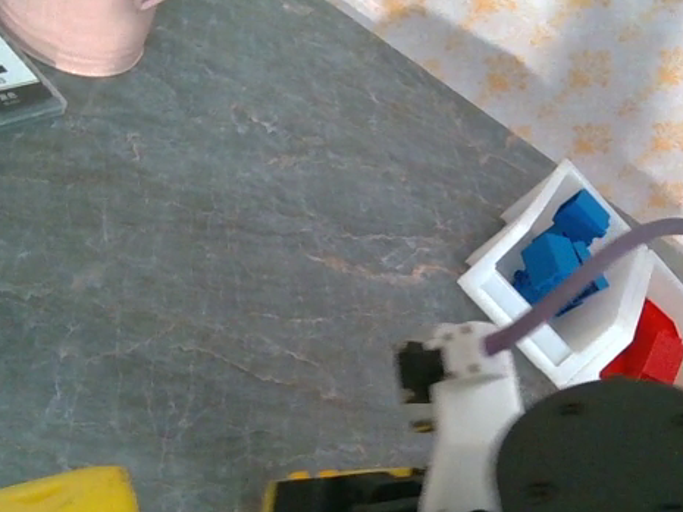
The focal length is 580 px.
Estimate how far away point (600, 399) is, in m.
0.15
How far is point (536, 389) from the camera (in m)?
0.49
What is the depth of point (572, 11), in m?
0.60
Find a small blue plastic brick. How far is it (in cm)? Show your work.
Position in the image: (582, 219)
Edges: (566, 202), (595, 237)
Size in the image = sqrt((595 - 566)**2 + (237 - 202)**2) = 45 px
True size ~ 4.2 cm
Distance = focal length * true size / size in the image = 580 * 4.2 / 45 = 54.1 cm
